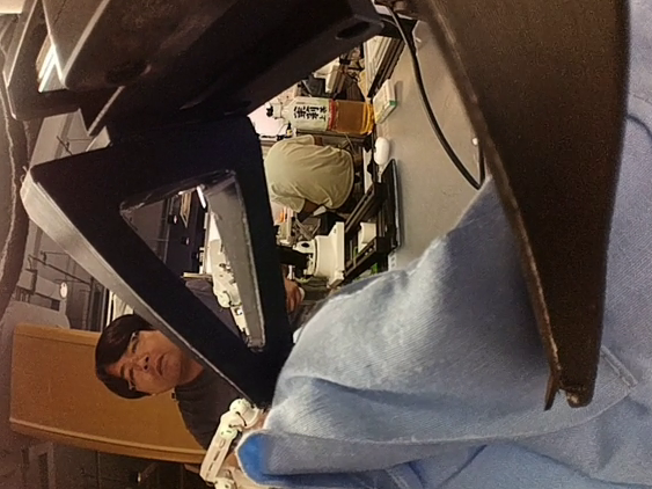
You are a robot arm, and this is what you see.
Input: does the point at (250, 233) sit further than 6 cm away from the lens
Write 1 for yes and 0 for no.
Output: 1
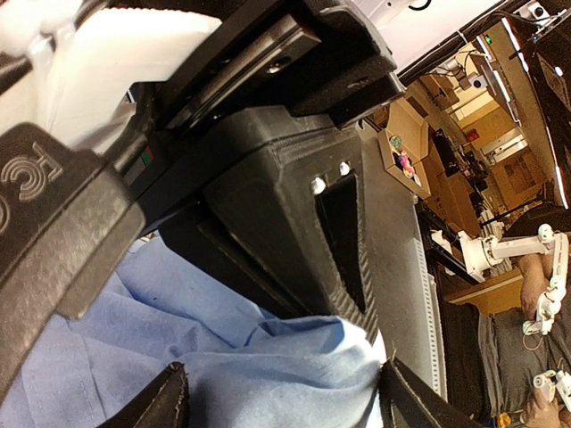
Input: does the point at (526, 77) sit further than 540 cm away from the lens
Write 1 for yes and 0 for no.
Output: 0
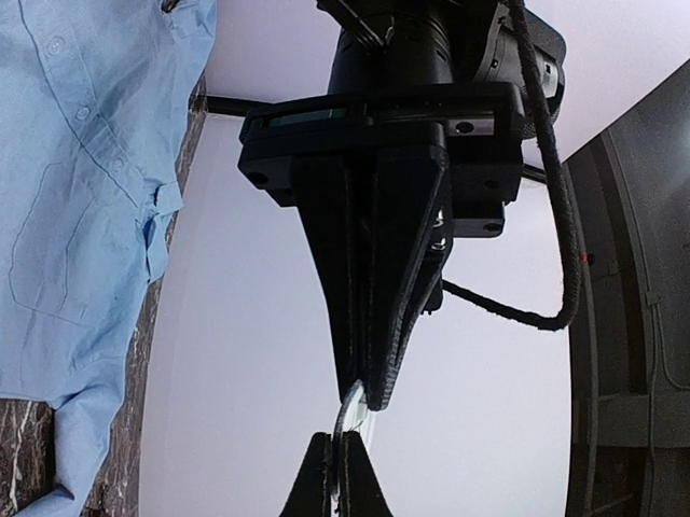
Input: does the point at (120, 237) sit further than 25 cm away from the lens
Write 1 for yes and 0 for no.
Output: 1
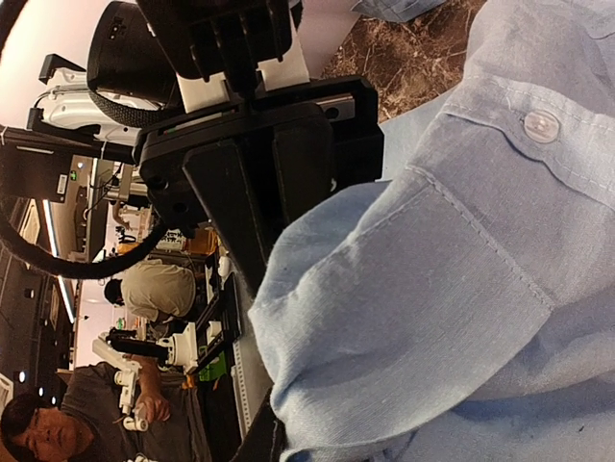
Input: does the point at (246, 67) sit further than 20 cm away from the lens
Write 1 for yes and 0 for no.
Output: 0
